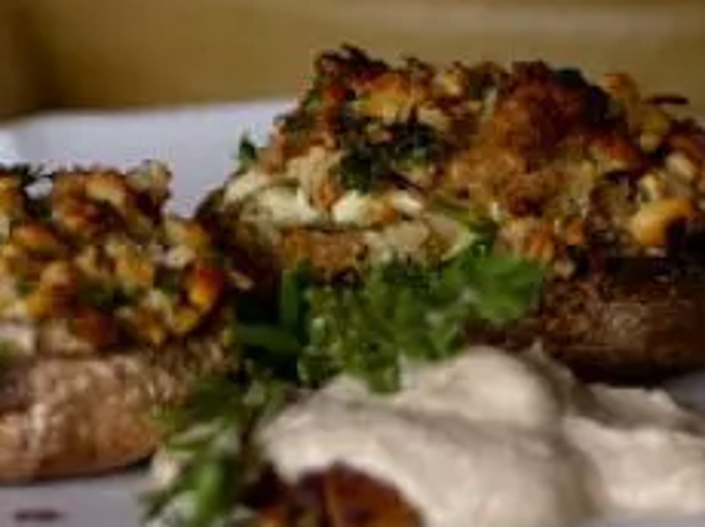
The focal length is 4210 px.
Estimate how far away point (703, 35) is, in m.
0.70
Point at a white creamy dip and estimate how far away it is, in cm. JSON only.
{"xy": [519, 448], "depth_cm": 48.8}
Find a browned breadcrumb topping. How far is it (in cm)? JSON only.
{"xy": [488, 160], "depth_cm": 56.8}
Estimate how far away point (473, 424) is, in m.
0.49
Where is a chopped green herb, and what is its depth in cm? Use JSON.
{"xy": [320, 356], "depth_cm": 52.2}
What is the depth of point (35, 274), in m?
0.53
